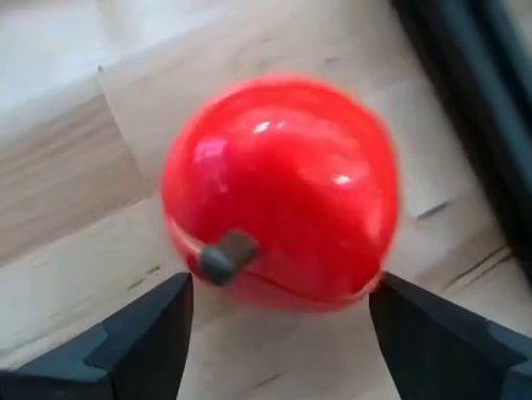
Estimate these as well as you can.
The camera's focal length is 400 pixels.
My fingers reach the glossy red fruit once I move 3 millimetres to the left, 36 millimetres up and 8 millimetres back.
